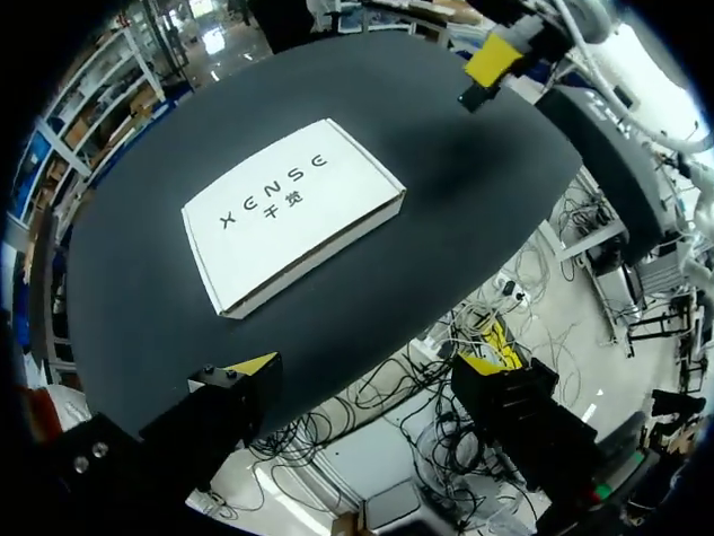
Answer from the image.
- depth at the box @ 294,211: 8.0 inches
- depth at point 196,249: 7.5 inches
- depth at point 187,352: 8.0 inches
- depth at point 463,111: 12.4 inches
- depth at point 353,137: 11.2 inches
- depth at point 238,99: 13.2 inches
